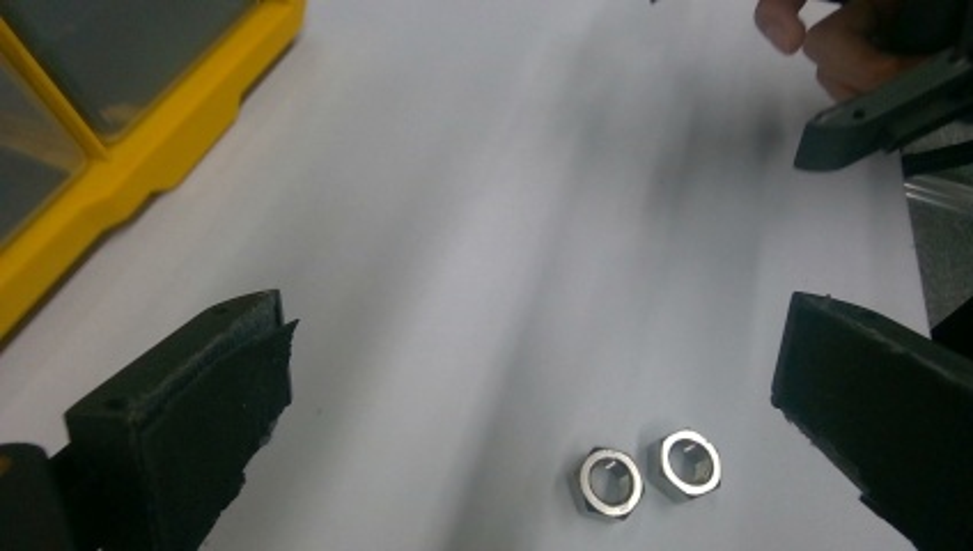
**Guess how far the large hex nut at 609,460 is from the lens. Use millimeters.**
Roughly 164mm.

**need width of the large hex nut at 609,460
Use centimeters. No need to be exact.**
Something like 2cm.

